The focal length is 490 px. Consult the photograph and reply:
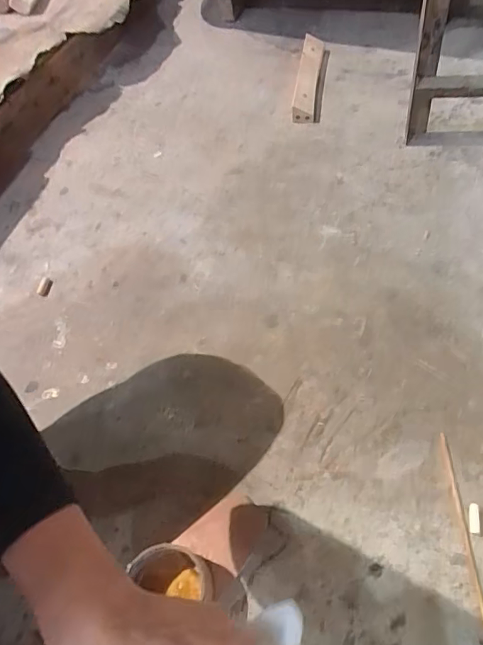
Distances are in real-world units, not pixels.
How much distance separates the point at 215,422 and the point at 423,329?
304 mm

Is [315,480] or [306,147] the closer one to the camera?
[315,480]

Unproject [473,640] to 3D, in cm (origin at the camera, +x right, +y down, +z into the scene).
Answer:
(22.2, 30.3, 45.0)

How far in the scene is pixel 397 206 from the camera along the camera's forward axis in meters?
0.77

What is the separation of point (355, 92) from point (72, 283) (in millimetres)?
680

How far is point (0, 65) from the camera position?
3.354ft

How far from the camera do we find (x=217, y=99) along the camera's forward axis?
104.2 cm

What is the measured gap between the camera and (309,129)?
924 millimetres

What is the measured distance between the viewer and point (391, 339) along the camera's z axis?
2.112 feet

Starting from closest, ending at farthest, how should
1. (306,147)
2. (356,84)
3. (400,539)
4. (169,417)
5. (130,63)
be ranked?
(400,539) < (169,417) < (306,147) < (356,84) < (130,63)

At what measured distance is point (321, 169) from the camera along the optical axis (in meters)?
0.84

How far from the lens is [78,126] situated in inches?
41.07

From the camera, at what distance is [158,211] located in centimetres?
83.7

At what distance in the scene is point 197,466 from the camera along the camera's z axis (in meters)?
0.59

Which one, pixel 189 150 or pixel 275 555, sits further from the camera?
pixel 189 150

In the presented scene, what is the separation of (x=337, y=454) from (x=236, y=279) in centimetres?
29.9

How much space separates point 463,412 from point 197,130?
0.76 m

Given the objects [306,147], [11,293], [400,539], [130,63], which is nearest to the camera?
[400,539]

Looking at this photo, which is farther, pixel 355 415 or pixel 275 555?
pixel 355 415

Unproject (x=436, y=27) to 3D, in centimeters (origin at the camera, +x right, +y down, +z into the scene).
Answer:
(30.2, -45.7, 71.8)

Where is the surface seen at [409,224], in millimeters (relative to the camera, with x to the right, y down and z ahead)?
(268, -156, 749)

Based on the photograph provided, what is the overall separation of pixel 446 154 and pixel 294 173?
27.6 cm

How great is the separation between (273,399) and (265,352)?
0.235 ft
